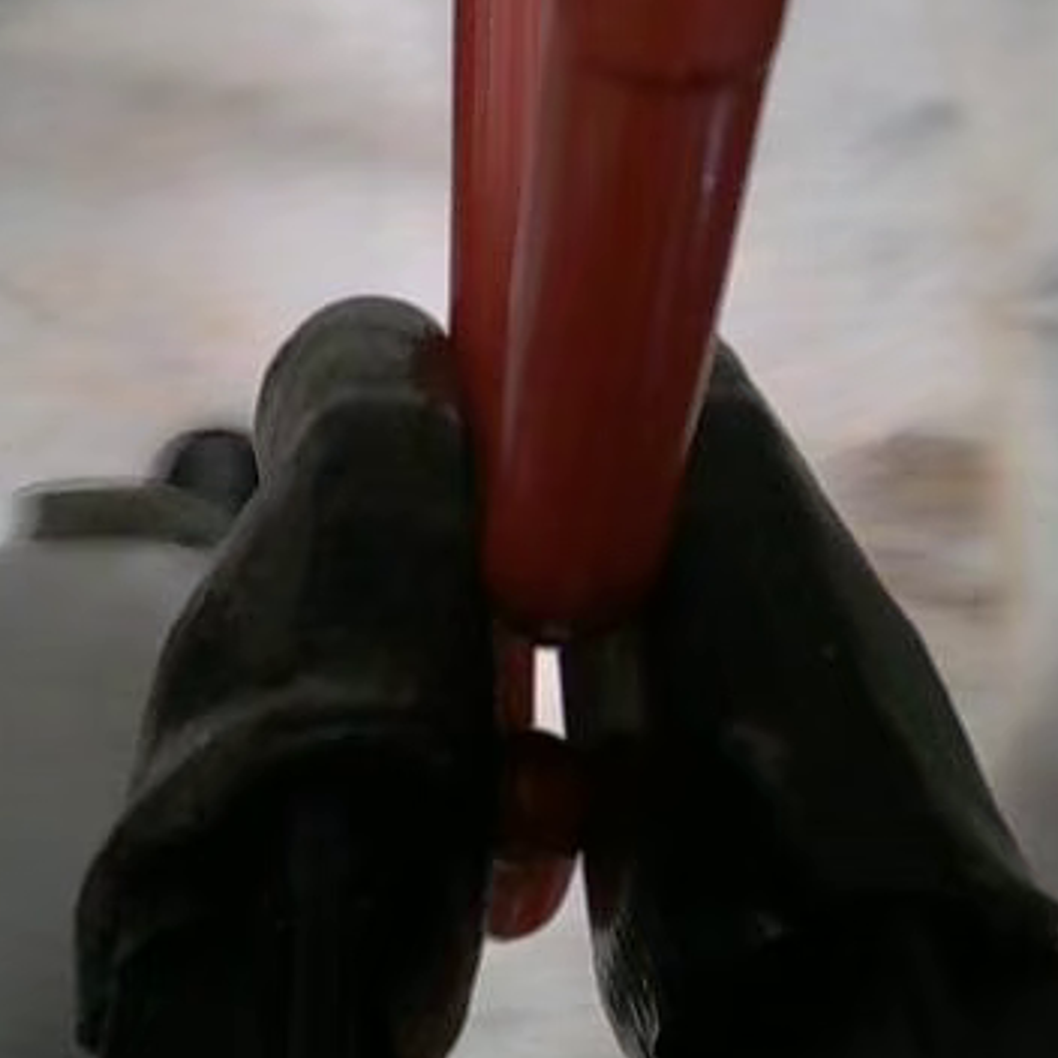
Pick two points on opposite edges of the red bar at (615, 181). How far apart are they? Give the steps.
Physical size: about 1.0 cm
Edges: (532, 166), (736, 203)
Size in pixels = sqrt((736 - 532)^2 + (203 - 166)^2) = 207 px
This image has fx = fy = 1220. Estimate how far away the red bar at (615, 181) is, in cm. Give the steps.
Depth = focal length * physical size / size in pixels = 1220 * 1.0 / 207 = 5.9 cm
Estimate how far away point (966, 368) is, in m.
0.667
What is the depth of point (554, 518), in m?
0.062
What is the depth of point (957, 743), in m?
0.061
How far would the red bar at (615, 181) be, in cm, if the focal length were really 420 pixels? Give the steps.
Depth = focal length * physical size / size in pixels = 420 * 1.0 / 207 = 2.0 cm
